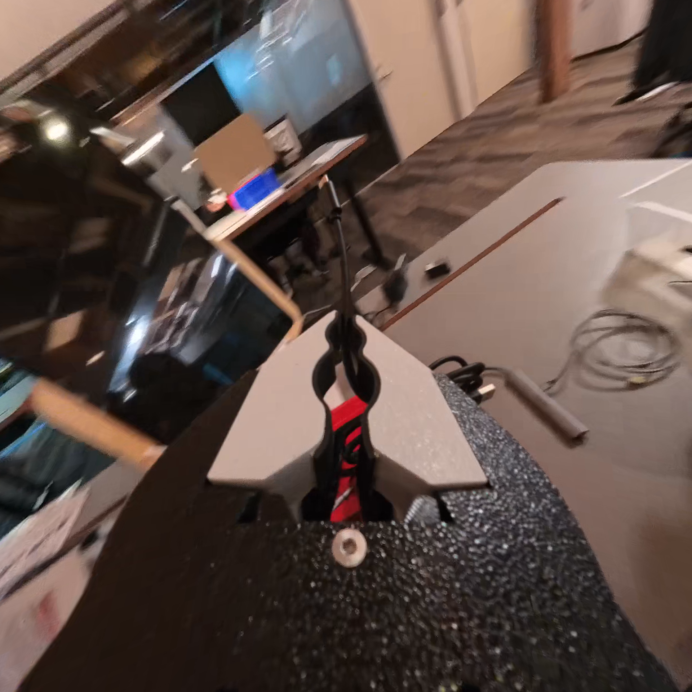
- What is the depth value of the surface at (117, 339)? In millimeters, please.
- 394 millimeters
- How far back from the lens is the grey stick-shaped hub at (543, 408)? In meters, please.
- 0.407 meters
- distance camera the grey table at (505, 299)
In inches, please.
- 22.6 inches
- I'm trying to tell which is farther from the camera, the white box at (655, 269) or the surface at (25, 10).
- the surface at (25, 10)
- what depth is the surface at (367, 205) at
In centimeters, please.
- 346.4 centimeters
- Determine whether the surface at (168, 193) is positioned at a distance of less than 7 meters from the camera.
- yes
